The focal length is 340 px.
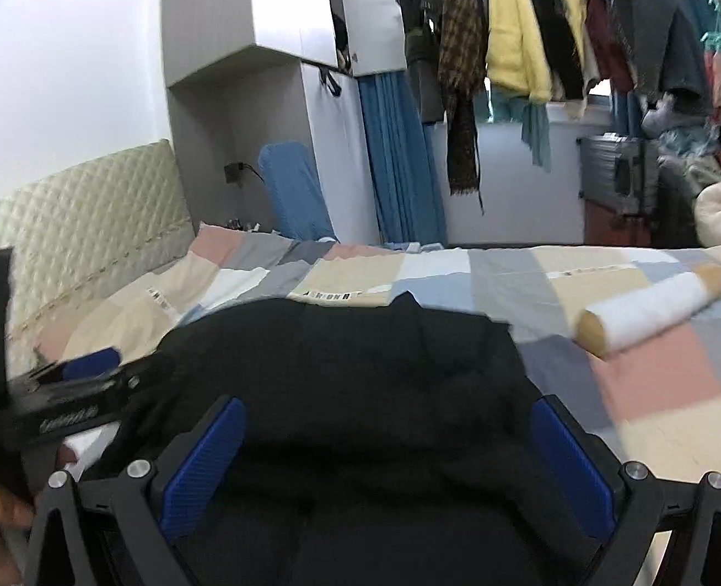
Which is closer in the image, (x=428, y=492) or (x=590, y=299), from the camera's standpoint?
(x=428, y=492)

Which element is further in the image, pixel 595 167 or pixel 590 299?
pixel 595 167

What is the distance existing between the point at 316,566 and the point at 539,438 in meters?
0.211

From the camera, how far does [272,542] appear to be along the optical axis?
0.221m

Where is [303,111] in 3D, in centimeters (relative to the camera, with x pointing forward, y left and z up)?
(130.8, 25.9, 78.4)

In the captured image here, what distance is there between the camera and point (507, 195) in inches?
80.11

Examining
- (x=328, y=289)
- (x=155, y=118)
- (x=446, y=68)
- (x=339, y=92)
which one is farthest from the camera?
(x=339, y=92)

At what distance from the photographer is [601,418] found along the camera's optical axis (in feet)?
0.977

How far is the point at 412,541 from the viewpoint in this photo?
0.206 meters

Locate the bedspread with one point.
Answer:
(694, 404)

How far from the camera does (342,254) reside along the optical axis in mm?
944

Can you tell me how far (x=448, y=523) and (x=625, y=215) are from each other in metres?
1.789

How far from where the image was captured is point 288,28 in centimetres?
104.8

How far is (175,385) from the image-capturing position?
285 mm

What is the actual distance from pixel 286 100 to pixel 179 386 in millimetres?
1388

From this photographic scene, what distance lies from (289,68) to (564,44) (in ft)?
3.592

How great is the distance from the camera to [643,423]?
268mm

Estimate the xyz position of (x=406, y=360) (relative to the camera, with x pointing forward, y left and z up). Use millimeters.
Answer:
(277, -38, -56)
